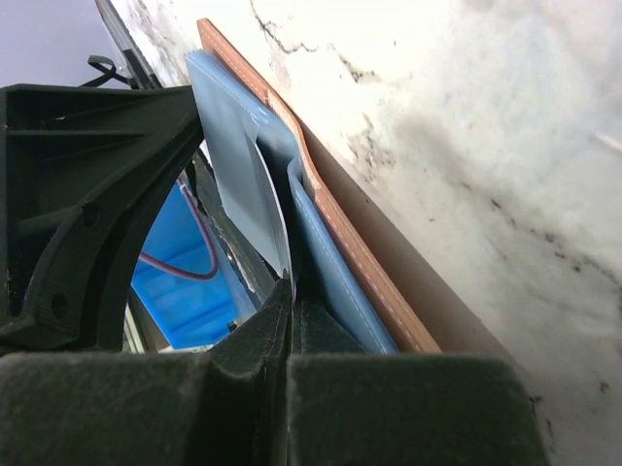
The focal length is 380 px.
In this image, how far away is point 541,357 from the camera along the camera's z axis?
6.4cm

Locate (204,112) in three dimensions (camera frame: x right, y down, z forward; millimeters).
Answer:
(-44, -50, 155)

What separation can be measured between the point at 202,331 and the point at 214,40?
1.773 feet

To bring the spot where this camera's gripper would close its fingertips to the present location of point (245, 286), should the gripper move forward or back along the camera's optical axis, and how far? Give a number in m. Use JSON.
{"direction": "forward", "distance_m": 0.229}

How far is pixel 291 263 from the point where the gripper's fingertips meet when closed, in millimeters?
29

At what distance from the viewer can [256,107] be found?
0.391 ft

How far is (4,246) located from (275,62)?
9.8cm

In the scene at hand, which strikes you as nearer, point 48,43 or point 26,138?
point 26,138

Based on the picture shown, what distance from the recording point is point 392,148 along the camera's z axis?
3.01 inches

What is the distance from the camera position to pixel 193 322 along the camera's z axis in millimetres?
588

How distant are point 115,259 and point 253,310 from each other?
0.875 feet

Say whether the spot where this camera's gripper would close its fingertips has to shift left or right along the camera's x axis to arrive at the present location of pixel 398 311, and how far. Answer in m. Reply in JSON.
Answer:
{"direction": "right", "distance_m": 0.025}

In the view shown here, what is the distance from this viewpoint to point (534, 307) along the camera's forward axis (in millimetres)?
61

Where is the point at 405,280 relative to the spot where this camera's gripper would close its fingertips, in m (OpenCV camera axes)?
(0.029, -0.009, -0.056)

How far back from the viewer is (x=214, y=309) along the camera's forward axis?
59.4 cm

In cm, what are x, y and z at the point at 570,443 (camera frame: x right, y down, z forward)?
(4.5, 3.7, 6.7)

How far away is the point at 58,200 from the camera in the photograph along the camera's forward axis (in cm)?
13.8

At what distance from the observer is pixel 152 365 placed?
0.033 m

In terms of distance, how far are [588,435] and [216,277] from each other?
0.531 metres

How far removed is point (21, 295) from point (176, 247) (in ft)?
1.300

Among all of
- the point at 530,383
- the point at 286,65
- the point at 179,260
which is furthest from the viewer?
the point at 179,260

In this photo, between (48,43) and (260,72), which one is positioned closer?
(260,72)

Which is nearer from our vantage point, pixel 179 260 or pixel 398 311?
pixel 398 311

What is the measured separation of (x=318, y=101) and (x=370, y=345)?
6.1 centimetres

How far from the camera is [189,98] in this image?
0.165 m

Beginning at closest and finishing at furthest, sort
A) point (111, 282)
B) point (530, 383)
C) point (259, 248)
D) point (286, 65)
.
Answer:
1. point (530, 383)
2. point (286, 65)
3. point (111, 282)
4. point (259, 248)

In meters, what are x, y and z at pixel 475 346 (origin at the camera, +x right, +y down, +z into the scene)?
(0.034, 0.023, 0.080)
